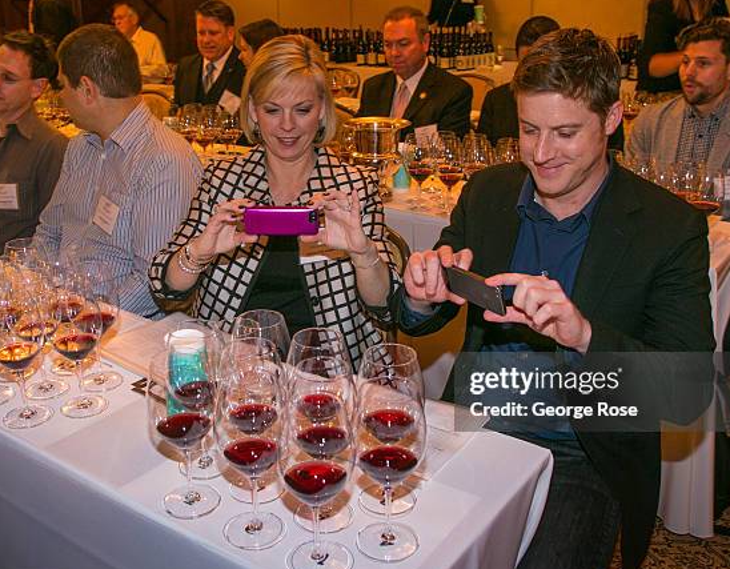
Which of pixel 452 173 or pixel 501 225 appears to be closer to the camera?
pixel 501 225

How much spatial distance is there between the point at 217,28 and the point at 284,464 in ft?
18.8

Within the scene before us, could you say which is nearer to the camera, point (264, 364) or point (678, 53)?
point (264, 364)

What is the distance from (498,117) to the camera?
16.3ft

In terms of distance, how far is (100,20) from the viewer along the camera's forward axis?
36.2ft

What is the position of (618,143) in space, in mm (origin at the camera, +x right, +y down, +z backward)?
(1604, -892, -4845)

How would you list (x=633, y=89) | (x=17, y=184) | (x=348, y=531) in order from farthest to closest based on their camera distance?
(x=633, y=89) → (x=17, y=184) → (x=348, y=531)

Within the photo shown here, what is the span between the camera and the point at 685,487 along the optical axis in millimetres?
2595

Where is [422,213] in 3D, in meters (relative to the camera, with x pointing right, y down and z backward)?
(0.26, -0.31, -3.43)

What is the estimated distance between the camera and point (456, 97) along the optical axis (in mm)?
5105

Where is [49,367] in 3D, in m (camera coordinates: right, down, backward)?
(-0.74, 0.19, -1.83)

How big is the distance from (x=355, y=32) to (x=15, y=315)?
900 cm

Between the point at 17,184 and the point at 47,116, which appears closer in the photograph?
the point at 17,184

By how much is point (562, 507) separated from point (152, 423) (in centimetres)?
94

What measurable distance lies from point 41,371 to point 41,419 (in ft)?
0.79

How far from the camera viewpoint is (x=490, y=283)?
4.88 feet

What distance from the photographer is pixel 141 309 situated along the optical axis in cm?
259

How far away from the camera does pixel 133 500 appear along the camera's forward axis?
53.1 inches

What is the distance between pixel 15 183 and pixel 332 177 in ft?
5.74

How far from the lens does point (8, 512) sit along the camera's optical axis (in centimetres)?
166

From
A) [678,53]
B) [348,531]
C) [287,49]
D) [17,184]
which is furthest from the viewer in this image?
[678,53]

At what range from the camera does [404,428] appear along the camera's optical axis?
127 cm

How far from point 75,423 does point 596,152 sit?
1293 mm
